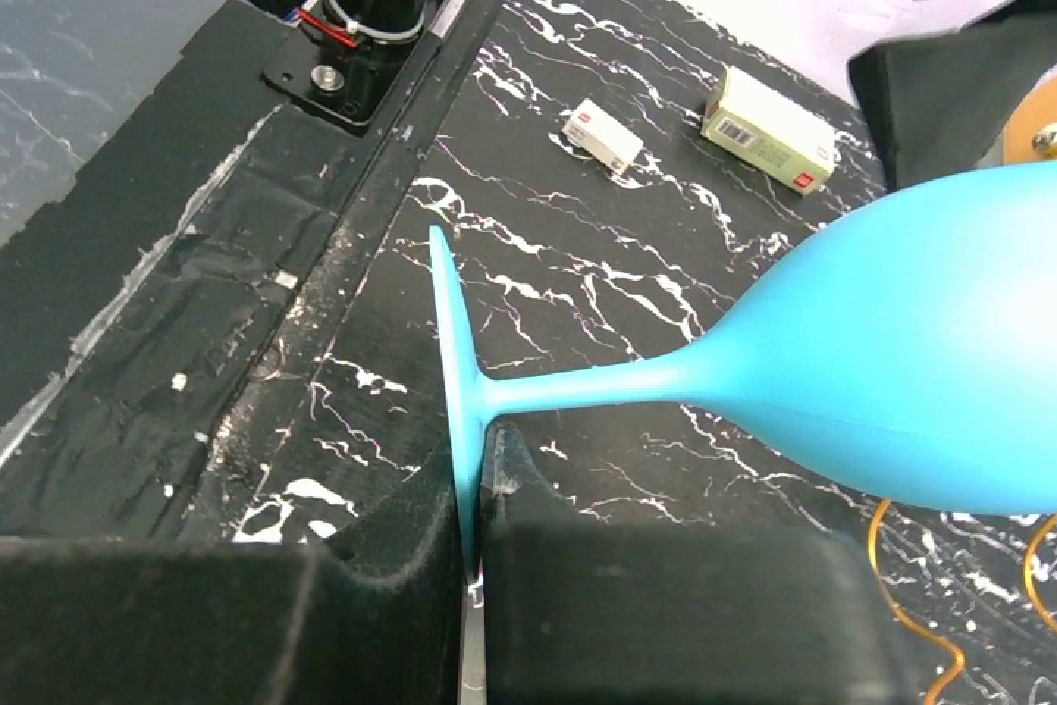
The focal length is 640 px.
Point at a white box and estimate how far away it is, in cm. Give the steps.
Location: (596, 132)
Edges: (571, 113), (632, 159)
Span in the image = √((632 − 571)² + (159 − 113)²) = 76 px
Physical span ≈ 5.5 cm
Distance from the camera = focal length × physical span ÷ span in the image = 640 × 5.5 ÷ 76 = 46.3 cm
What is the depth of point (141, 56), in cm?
35.5
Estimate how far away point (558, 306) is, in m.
0.395
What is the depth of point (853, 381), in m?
0.120
